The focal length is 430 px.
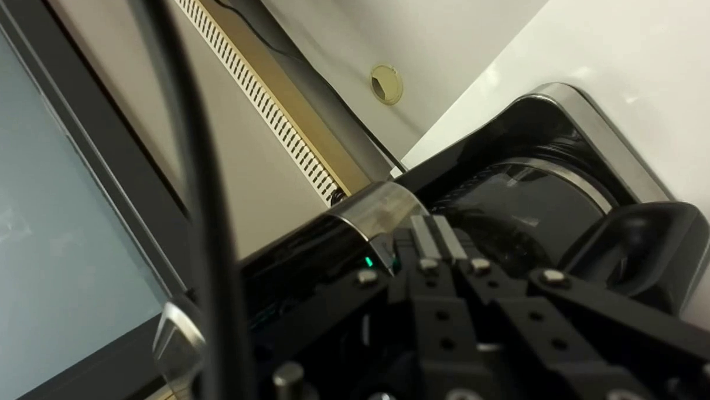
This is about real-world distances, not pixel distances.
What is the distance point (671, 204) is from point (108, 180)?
2.159ft

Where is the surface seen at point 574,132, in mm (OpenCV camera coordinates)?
(172, -53, 339)

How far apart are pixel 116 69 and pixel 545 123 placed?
64.7cm

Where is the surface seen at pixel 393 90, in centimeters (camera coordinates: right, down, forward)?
(6.3, -18.1, 71.1)

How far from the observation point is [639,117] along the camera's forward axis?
348mm

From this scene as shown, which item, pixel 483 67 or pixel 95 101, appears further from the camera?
pixel 95 101

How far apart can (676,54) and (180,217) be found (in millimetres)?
595

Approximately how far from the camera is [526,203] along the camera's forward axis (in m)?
0.317

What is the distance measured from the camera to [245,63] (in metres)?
0.751

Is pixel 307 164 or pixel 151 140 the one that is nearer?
pixel 151 140

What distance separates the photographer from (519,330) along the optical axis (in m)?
0.095

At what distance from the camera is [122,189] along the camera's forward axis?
610mm

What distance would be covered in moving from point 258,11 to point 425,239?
0.838m

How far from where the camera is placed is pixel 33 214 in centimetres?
65.7

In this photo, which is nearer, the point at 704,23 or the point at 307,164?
the point at 704,23

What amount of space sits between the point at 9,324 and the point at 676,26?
832 mm

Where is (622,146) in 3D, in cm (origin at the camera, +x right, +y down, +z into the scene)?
(21.3, -4.3, 34.6)

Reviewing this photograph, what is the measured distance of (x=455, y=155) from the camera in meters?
0.380

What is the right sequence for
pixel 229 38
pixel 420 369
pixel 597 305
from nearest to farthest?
pixel 420 369 < pixel 597 305 < pixel 229 38

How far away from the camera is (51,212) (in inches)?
26.29

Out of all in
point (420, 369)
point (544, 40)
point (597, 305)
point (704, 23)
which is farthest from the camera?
point (544, 40)

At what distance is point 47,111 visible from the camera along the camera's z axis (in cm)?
69.6

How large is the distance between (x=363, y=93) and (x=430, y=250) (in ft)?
2.154
